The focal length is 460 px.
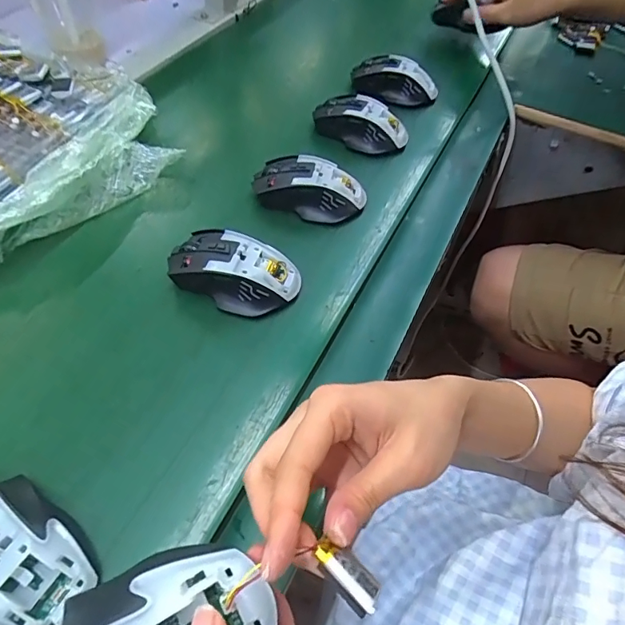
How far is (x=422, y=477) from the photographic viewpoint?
0.707 feet

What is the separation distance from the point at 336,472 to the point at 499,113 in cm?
54.6

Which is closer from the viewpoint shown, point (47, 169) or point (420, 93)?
point (47, 169)

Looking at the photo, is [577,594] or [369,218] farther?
[369,218]

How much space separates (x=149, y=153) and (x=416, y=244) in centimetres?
29.5

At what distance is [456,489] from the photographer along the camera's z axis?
1.503 feet

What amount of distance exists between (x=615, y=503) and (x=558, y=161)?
554 mm

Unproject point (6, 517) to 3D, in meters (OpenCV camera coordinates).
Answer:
(-0.173, 0.116, 0.263)

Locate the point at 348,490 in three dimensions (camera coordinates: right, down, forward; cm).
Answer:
(1.6, 8.0, 20.9)

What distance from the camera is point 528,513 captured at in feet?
1.386

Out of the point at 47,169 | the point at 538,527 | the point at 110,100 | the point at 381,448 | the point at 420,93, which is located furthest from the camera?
the point at 420,93

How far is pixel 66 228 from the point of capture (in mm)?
450

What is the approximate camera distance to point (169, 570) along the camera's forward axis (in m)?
0.192

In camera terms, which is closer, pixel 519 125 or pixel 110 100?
pixel 110 100

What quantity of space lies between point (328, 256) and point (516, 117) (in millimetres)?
381

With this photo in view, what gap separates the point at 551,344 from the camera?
707 mm

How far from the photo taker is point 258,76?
85.4 cm

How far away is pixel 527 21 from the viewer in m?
0.668

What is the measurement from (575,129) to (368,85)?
0.911 feet

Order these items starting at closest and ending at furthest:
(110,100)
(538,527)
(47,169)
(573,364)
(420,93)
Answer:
(538,527)
(47,169)
(110,100)
(420,93)
(573,364)

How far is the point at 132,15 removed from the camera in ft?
2.444

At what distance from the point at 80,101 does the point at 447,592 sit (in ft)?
1.903

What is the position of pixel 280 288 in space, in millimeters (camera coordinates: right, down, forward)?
(-28, -20, 400)
